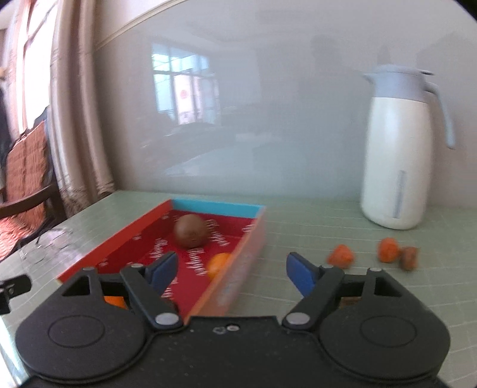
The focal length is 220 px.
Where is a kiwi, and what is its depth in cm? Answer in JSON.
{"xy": [190, 234], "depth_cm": 30.4}
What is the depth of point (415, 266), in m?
0.202
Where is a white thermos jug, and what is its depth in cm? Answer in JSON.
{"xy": [396, 161], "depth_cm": 26.1}
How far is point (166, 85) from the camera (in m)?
0.494
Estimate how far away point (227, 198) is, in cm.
49.8
